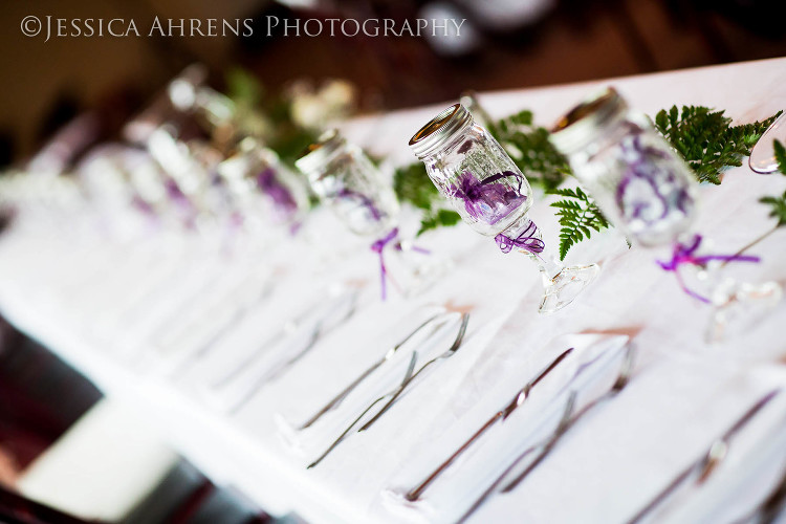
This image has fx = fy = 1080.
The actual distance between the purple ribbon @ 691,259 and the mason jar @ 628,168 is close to 0.10 m.
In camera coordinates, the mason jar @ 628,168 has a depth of 0.87 m.
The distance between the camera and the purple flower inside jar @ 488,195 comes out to 1.04 m.
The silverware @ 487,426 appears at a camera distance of 0.94 m.
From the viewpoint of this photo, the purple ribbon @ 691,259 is 0.91 m away.
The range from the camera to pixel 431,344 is 1.14 m.
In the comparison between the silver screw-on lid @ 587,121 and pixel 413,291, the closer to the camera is the silver screw-on lid @ 587,121.
